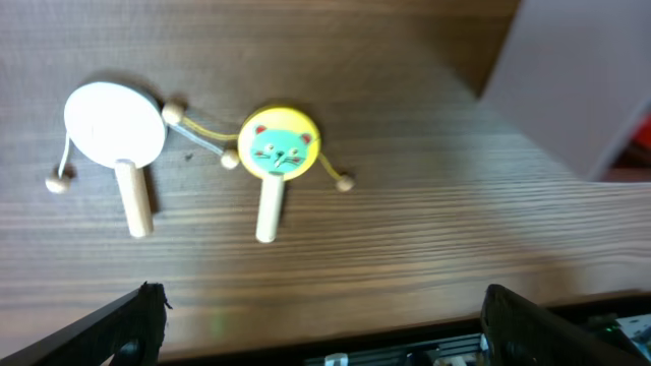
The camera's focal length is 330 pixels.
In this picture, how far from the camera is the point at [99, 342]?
6.9 centimeters
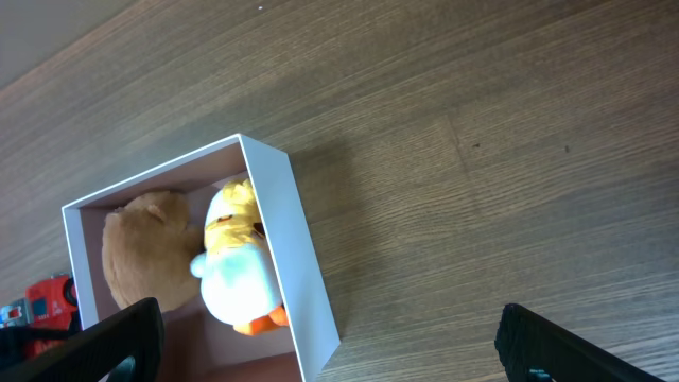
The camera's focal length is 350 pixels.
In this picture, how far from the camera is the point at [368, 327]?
31.5 centimeters
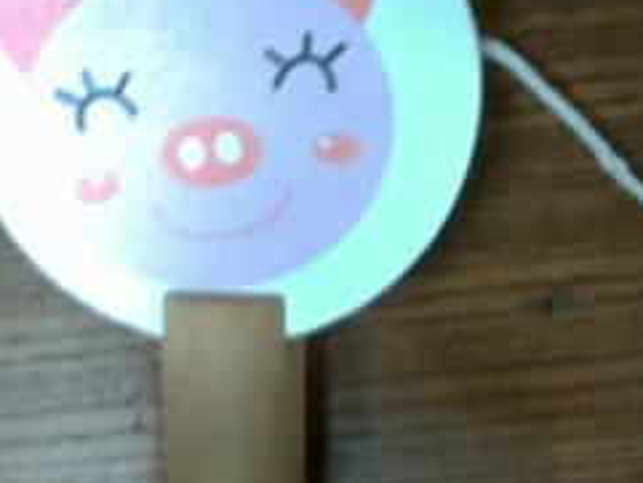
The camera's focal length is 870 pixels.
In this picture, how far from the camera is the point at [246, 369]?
8.6 centimeters
